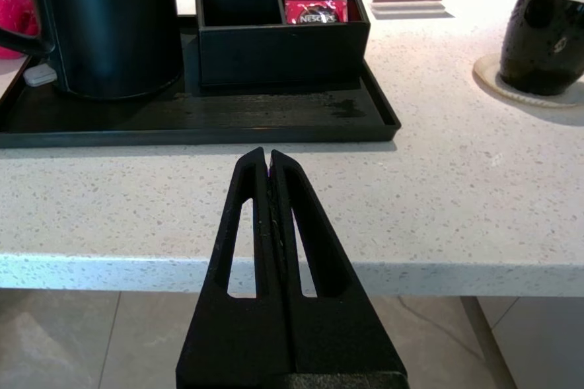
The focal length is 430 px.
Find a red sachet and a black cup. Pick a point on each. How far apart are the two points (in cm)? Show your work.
Red sachet: pixel (307, 10), depth ~ 45.1 cm
Black cup: pixel (575, 10), depth ~ 36.4 cm
Gap in the image plane ~ 21.9 cm
Depth gap = 45.1 - 36.4 = 8.7 cm
Straight-line distance = sqrt(gap in the image plane**2 + depth gap**2) = sqrt(21.9**2 + 8.7**2) = 23.6 cm
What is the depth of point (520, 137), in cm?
38.1
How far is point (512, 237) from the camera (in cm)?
30.0
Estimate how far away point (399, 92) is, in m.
0.436
